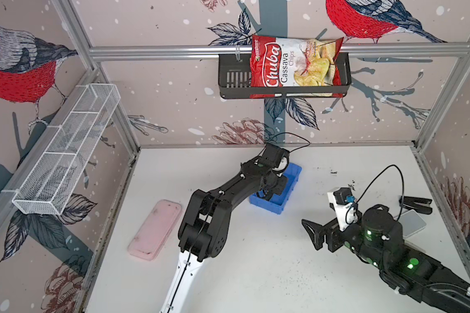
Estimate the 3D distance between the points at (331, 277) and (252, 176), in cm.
39.7
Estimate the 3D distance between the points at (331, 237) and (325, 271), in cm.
28.8
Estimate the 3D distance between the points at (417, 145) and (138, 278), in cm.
116.1
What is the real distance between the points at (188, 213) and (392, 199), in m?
0.749
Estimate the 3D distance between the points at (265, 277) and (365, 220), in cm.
42.5
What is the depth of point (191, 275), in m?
0.640
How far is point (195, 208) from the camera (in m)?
0.648
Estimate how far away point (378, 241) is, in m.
0.570
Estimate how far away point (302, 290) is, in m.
0.862
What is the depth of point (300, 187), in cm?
109.9
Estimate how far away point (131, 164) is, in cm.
124.2
